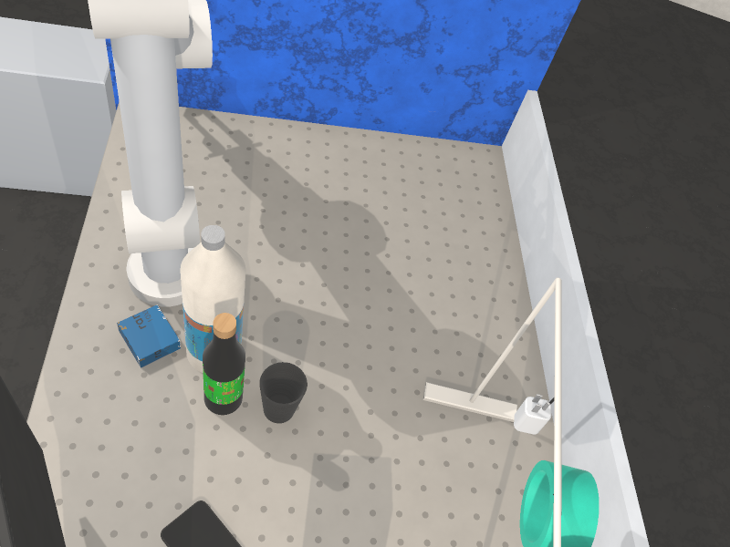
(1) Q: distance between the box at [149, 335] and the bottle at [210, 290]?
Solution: About 24.0 cm.
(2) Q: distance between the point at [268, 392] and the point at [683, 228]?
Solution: About 189.1 cm.
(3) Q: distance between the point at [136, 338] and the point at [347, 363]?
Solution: About 34.4 cm.
